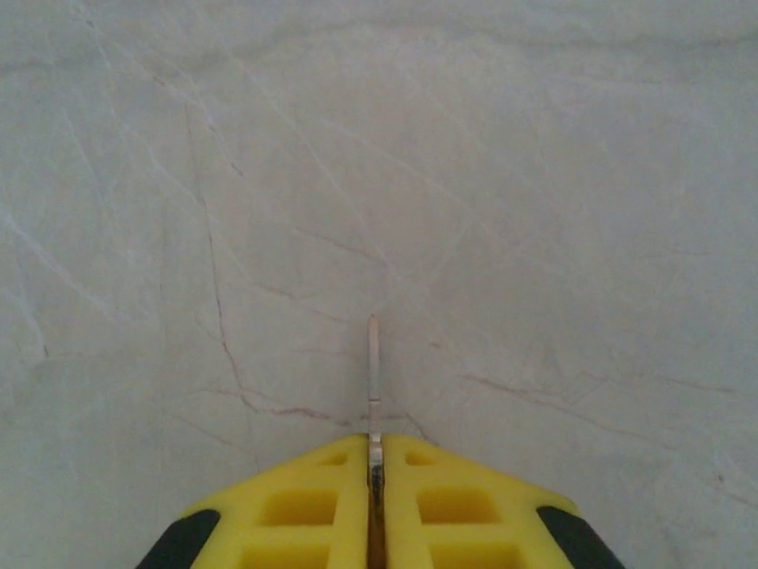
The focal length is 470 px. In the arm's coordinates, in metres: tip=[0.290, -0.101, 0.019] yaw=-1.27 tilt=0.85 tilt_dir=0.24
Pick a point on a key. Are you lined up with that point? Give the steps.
Key: at (373, 379)
Where the gripper would land, going straight down: (374, 463)
Offset right in the image ~ 0.000 m
Offset up in the image ~ 0.017 m
Image right, in the arm's axes = (cos(yaw), sin(yaw)) = (cos(-1.27), sin(-1.27)) = (0.296, -0.955)
Image up, in the arm's axes = (-sin(yaw), cos(yaw)) = (0.955, 0.296)
Move = offset right * image right + offset up * image up = 0.000 * (0.296, -0.955) + 0.017 * (0.955, 0.296) = (0.016, 0.005) m
New position = tip + move = (0.290, -0.101) + (0.016, 0.005) = (0.306, -0.096) m
Length of the move = sqrt(0.016**2 + 0.005**2) = 0.017 m
Lined up (within 0.02 m)? 0.017 < 0.02, so yes
